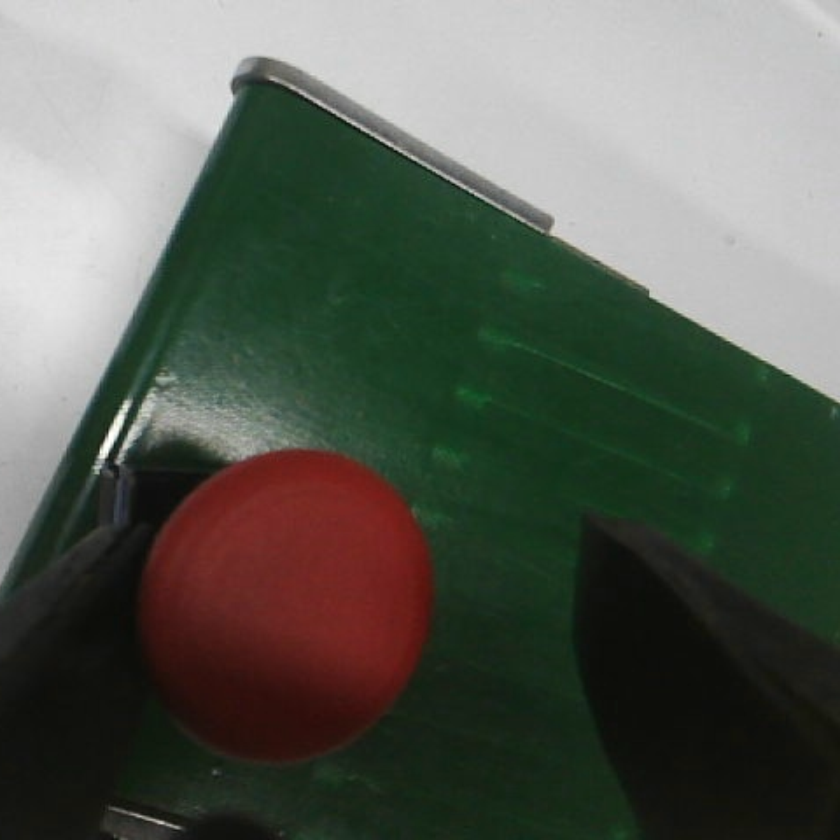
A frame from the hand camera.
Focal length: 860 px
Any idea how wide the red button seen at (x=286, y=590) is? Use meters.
about 0.035 m
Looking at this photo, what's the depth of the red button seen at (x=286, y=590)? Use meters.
about 0.101 m
